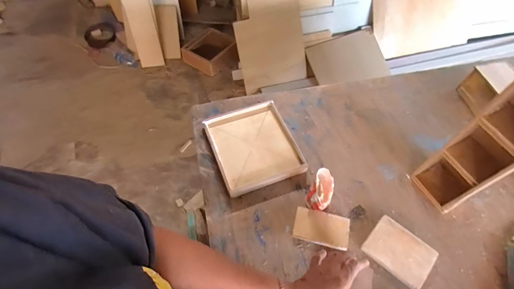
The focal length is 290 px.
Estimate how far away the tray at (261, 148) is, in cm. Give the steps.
Edge pixels: (216, 160), (291, 133)
Actual size: about 16.6 cm
Size in the image = sqrt((291 - 216)^2 + (160 - 133)^2) = 80 px
Depth = focal length * actual size / size in the image = 290 * 16.6 / 80 = 60.2 cm
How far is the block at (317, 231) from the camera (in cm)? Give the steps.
Edge pixels: (294, 221), (348, 235)
Actual size: about 10.2 cm
Size in the image = sqrt((348 - 294)^2 + (235 - 221)^2) = 56 px
Depth = focal length * actual size / size in the image = 290 * 10.2 / 56 = 52.8 cm
